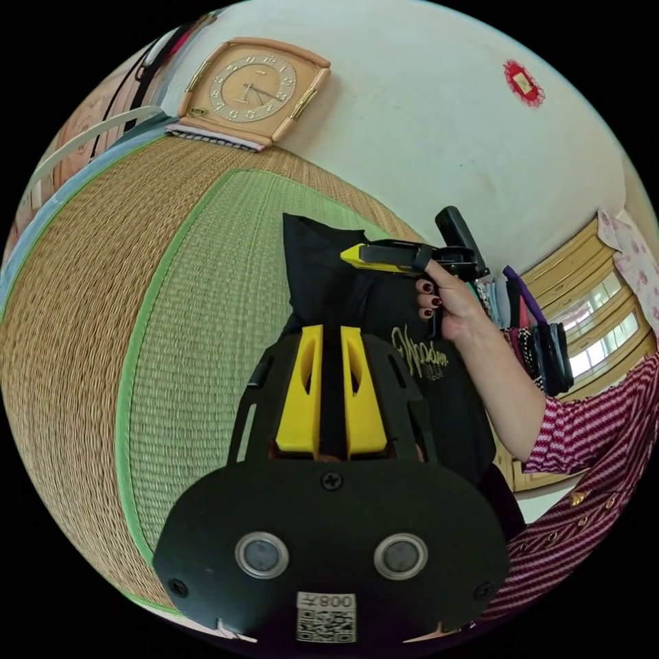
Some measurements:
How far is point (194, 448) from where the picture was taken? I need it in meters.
0.113 m
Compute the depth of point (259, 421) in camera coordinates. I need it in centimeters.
6.8 cm
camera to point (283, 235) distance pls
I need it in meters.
0.288 m
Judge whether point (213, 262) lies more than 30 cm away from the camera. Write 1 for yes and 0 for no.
0
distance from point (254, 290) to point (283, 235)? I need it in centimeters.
13.4 cm
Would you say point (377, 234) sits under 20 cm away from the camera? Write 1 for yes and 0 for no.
0
